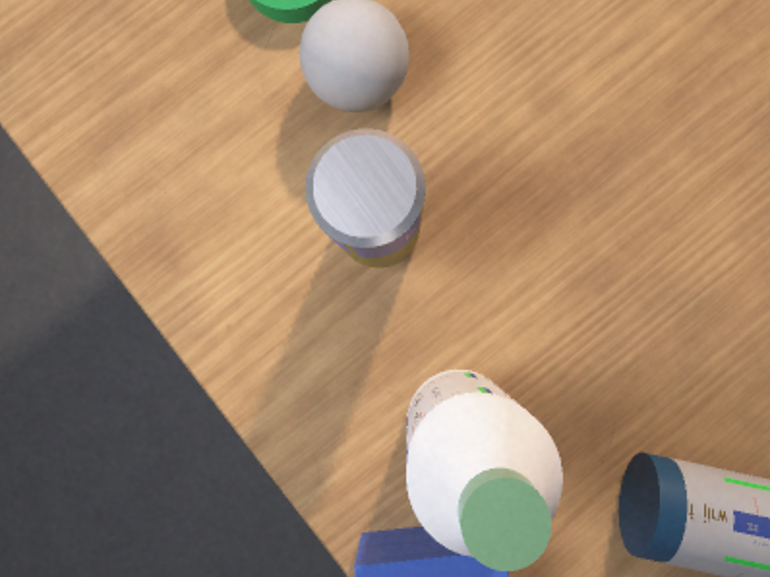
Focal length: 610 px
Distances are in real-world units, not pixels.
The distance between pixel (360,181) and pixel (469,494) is 13 cm.
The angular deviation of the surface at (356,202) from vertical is 90°.
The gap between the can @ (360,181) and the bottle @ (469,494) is 7 cm.
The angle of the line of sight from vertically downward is 3°.
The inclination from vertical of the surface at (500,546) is 90°.
